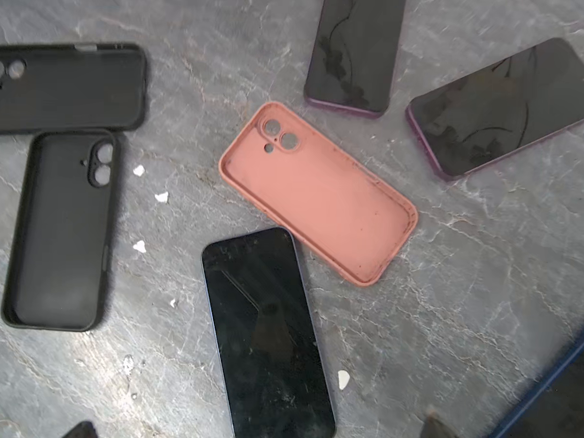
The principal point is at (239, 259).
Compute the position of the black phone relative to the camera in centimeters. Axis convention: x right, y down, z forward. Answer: (0.8, 6.0, 23.6)
